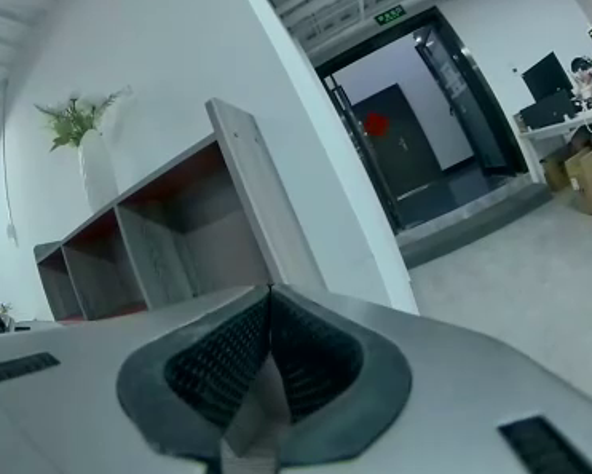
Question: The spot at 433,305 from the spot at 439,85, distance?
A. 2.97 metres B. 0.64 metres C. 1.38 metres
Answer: A

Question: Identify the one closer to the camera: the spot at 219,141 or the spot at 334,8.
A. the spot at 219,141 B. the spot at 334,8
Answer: A

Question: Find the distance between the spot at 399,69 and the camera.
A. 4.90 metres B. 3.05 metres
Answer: B

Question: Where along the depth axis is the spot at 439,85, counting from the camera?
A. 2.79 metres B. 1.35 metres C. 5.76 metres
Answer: A

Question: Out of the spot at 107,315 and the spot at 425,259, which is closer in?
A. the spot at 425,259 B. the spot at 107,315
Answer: B

